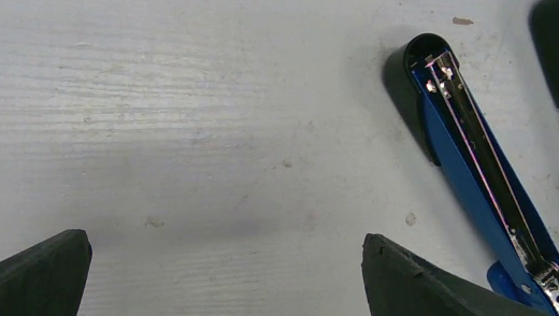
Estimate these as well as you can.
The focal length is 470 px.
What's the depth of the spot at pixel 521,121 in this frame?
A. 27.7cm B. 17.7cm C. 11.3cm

A

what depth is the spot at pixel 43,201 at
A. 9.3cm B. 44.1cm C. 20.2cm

C

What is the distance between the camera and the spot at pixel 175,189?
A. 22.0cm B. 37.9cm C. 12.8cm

A

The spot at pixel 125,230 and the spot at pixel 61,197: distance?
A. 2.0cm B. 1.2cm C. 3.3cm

C

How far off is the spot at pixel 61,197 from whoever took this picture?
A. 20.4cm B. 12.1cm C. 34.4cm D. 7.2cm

A

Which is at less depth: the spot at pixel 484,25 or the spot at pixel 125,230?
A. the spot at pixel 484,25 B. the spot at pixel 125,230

B

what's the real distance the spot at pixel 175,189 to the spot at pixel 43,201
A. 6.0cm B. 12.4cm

A

